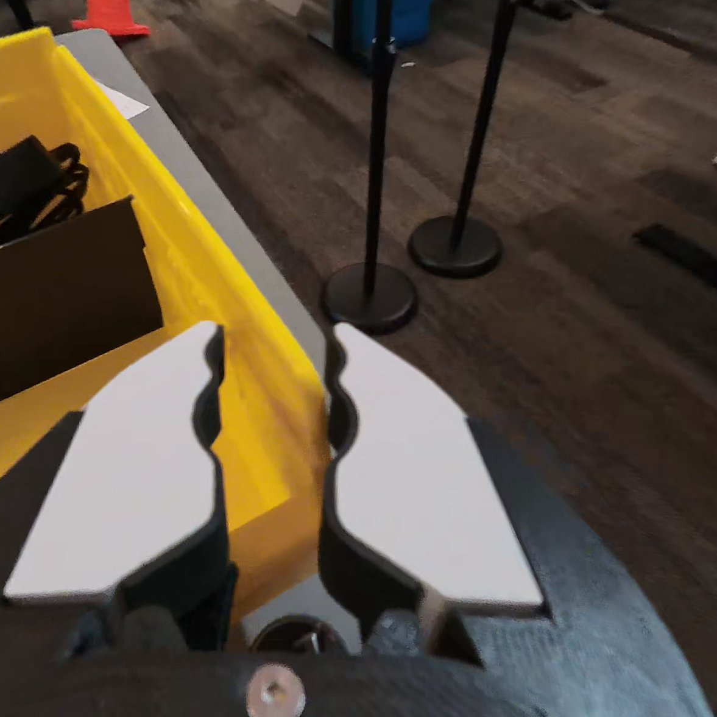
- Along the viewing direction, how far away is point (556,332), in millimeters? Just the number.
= 1237
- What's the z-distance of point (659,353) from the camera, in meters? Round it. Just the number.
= 1.21
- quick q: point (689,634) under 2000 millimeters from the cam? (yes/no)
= Yes.
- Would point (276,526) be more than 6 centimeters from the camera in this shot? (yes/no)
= Yes.
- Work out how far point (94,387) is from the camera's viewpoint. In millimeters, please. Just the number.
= 217
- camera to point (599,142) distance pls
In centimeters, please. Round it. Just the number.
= 178
